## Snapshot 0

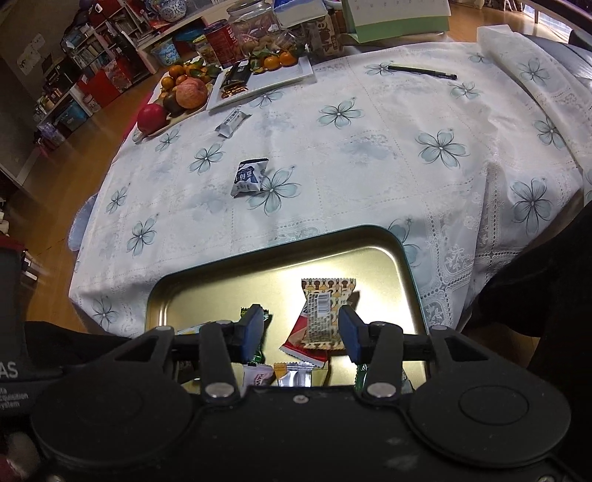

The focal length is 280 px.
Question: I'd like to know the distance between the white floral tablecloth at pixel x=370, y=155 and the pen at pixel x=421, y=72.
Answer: Approx. 27.2 centimeters

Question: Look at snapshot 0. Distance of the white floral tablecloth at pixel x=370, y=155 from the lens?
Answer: Approx. 37.2 centimeters

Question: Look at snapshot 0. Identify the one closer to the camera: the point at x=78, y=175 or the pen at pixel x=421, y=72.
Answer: The pen at pixel x=421, y=72

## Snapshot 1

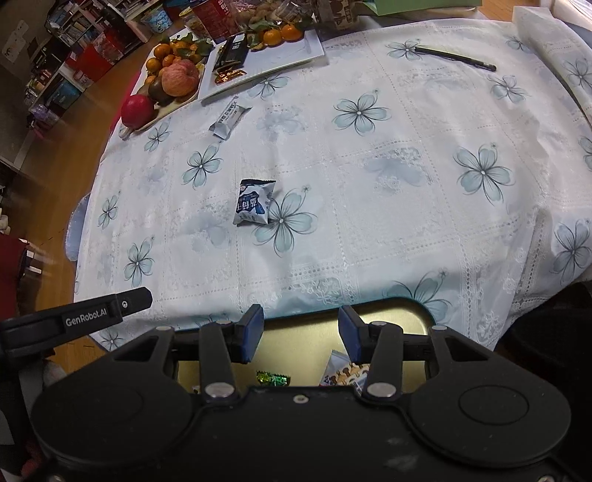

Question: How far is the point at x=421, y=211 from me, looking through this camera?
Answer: Approx. 28.3 centimeters

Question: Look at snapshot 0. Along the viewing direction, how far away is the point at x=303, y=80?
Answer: Approx. 52.3 centimeters

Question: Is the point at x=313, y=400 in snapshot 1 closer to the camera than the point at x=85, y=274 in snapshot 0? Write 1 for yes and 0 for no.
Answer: 1

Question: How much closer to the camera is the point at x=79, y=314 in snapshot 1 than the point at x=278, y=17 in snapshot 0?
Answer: 31.6 centimeters

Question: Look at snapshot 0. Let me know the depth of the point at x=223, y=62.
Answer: Approx. 65.1 centimeters

